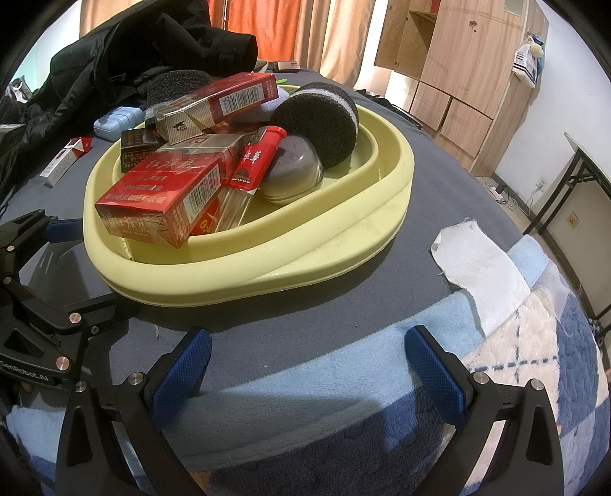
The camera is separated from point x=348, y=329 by 127 mm.
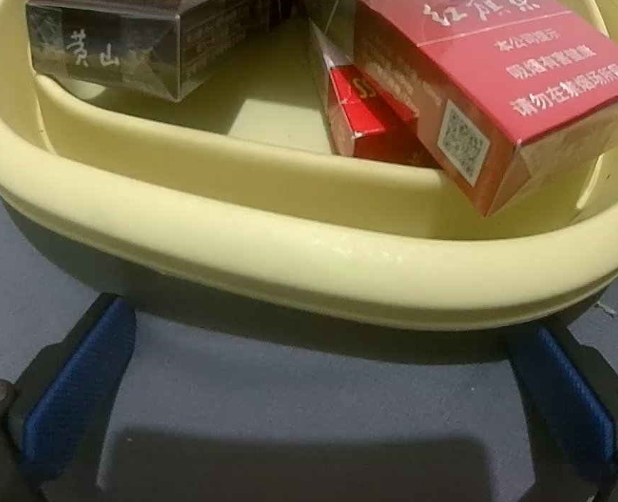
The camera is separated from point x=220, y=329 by 109 mm.
